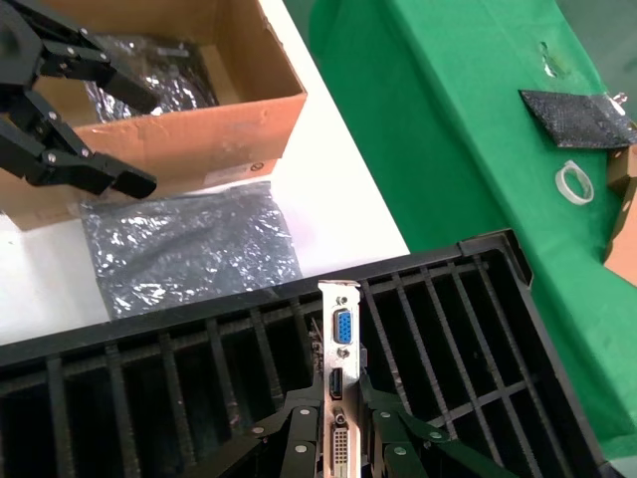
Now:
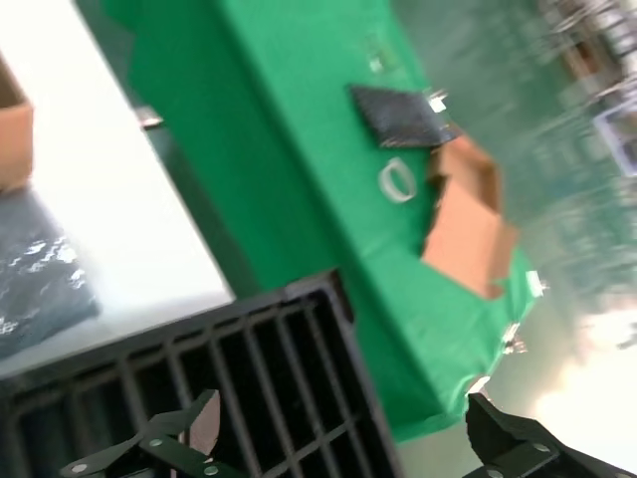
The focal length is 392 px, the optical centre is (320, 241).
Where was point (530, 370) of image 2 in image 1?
out of view
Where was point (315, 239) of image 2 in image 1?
hidden
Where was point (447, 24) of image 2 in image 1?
[618, 31]
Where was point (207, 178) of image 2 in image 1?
hidden
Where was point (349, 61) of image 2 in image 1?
[521, 68]
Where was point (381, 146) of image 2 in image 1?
[557, 148]
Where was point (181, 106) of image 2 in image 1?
[356, 119]
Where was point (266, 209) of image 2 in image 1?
[433, 210]
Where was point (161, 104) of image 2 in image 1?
hidden
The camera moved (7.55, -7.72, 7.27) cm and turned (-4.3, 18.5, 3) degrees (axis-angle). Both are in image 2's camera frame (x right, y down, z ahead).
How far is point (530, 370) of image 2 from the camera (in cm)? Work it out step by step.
Same point in image 1: out of view, so can't triangulate
Depth ≈ 255.0 cm
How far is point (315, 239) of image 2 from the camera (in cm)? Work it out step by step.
Same point in image 1: hidden, so can't triangulate
Depth ≈ 79.4 cm
